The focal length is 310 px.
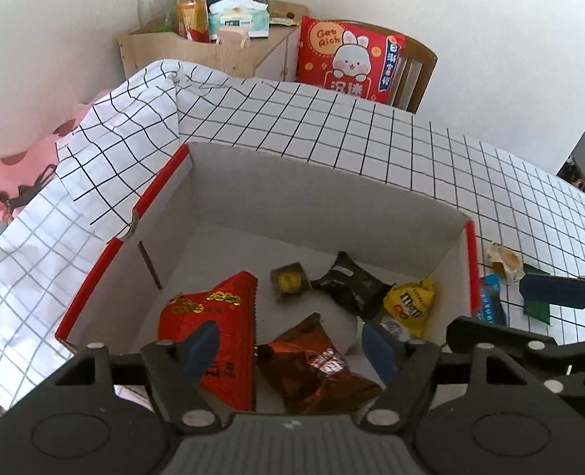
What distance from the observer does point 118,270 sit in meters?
0.207

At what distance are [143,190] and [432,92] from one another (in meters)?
1.106

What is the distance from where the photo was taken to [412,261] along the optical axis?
0.313m

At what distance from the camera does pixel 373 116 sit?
1.749 feet

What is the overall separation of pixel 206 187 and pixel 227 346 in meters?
0.170

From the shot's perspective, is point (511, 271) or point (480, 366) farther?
point (511, 271)

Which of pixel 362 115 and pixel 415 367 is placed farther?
pixel 362 115

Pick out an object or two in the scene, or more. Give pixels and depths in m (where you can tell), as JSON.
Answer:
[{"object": "red foil packet", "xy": [215, 316]}, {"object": "brown Oreo bag", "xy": [315, 370], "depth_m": 0.209}, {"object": "red-and-white cardboard box", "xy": [320, 189], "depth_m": 0.284}]

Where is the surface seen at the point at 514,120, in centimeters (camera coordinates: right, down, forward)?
(91.3, -49.5, 99.5)

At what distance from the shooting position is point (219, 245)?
334 mm

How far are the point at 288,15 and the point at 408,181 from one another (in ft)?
2.659

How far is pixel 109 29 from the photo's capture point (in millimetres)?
503

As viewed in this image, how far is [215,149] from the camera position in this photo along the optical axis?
10.87 inches

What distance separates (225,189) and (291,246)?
0.094m

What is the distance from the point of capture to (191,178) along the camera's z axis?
29.3cm

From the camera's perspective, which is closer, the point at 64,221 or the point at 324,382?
the point at 324,382

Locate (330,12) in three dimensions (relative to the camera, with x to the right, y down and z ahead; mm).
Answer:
(135, -805, 906)

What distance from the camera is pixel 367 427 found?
0.181 feet
